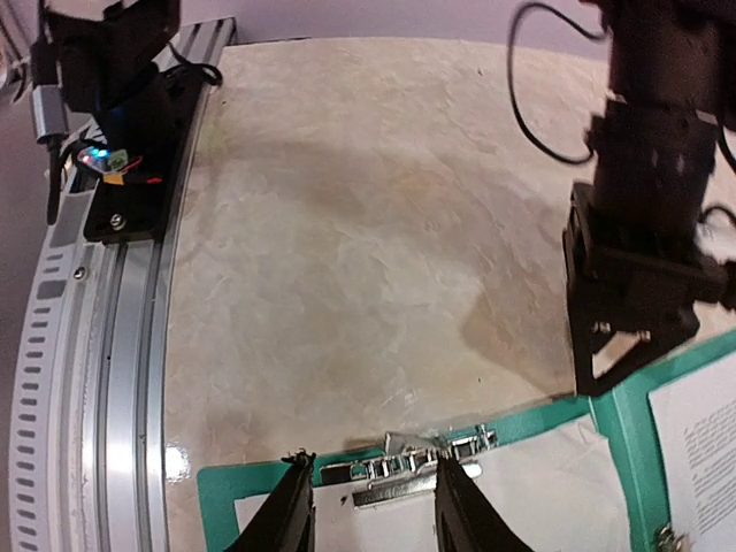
What's the camera's distance to pixel (643,45)? (in m) Roughly is fine.
About 0.11 metres
I'd like the distance from the camera to pixel (399,289). (in m) Roughly is fine.
About 0.24 metres
How much distance separates the camera from pixel (340,71)? (in m) Roughly is fine.
About 0.34 metres
Let me know the depth of pixel (359,403). (in m) Roughly is fine.
About 0.21 metres
Which one's further back, pixel (620,125) or pixel (495,148)?
Pixel (495,148)
Depth of pixel (413,21) from the viewer? (in m) Roughly is fine.
About 0.41 metres
